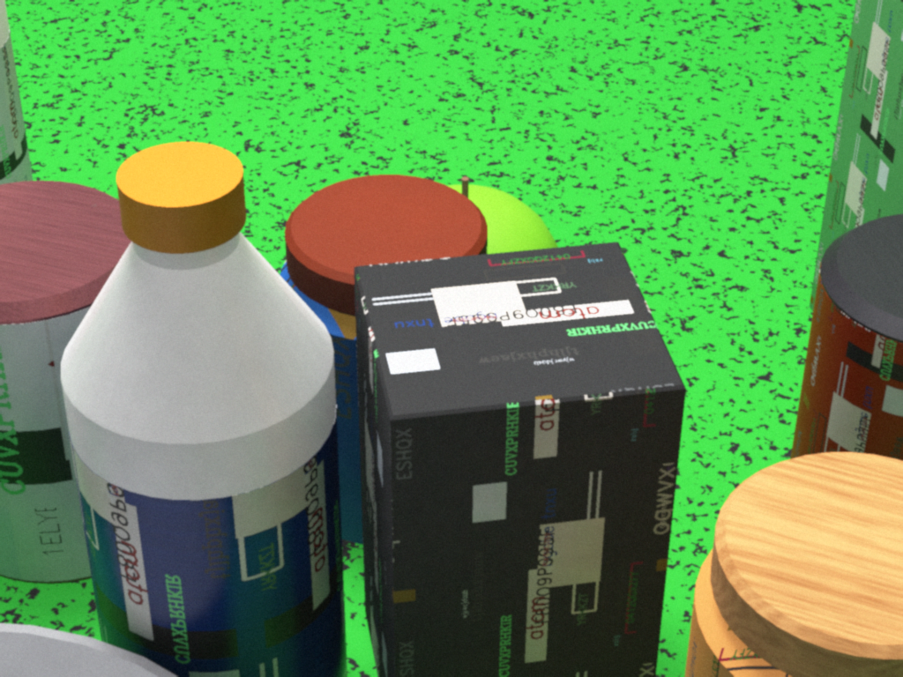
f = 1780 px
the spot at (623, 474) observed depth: 17.8 inches
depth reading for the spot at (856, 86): 24.6 inches
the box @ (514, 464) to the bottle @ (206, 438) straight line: 3.0 inches
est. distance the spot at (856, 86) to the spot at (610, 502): 9.3 inches
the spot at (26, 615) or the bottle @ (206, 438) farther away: the spot at (26, 615)
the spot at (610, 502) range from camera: 18.0 inches
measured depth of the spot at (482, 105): 32.4 inches
